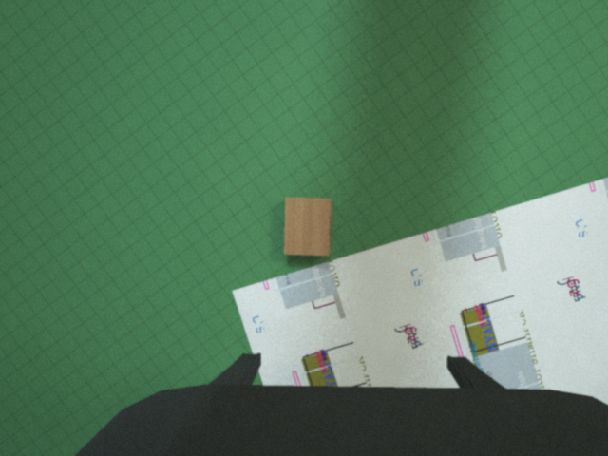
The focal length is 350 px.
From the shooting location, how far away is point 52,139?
10.01 inches

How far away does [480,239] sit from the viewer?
0.729ft

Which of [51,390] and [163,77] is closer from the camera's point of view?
[163,77]

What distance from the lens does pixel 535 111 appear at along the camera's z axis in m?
0.21

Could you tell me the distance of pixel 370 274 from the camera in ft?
0.76

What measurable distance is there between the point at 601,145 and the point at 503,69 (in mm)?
81

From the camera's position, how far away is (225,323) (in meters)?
0.25

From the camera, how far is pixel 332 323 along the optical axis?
0.783 feet

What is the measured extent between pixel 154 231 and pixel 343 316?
140 millimetres

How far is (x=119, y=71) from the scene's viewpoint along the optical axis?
245 mm

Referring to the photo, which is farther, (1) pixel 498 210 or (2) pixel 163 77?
(2) pixel 163 77

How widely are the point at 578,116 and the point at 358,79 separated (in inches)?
5.65

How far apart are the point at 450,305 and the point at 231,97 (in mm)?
201

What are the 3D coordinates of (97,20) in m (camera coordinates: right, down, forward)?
(-0.133, -0.135, 0.245)

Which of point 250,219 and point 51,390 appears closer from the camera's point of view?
point 250,219

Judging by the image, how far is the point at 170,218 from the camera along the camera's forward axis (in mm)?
248

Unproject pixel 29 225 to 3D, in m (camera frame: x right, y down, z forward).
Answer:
(-0.185, -0.001, 0.261)
